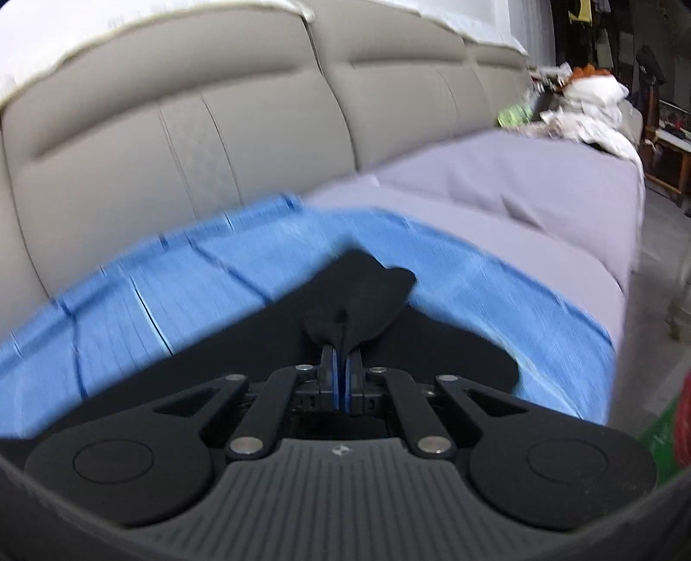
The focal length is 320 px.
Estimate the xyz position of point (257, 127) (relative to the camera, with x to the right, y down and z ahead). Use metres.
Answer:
(-0.147, -0.247, 0.500)

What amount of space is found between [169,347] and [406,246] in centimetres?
26.5

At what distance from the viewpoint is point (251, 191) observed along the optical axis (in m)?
0.505

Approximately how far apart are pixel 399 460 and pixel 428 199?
19.35 inches

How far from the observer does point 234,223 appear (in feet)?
1.487

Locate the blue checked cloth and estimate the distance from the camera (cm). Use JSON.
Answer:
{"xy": [216, 281], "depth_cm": 33.2}

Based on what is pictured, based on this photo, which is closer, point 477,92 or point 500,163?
point 500,163

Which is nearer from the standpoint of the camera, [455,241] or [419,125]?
[455,241]

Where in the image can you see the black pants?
[359,298]

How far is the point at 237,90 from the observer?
48.0cm

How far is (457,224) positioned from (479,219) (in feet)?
0.142

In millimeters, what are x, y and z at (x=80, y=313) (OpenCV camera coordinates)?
(-355, 56, 327)

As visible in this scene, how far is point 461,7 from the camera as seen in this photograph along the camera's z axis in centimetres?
111.0

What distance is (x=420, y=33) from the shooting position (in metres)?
0.716

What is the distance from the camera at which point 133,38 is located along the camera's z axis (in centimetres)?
34.5

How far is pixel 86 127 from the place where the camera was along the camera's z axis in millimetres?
352

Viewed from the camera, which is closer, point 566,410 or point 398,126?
point 566,410

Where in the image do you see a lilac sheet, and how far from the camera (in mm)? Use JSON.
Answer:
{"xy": [518, 186], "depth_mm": 501}

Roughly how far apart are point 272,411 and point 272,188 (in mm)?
504

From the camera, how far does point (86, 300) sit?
343 mm

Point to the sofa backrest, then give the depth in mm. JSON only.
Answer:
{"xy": [216, 130], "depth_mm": 457}
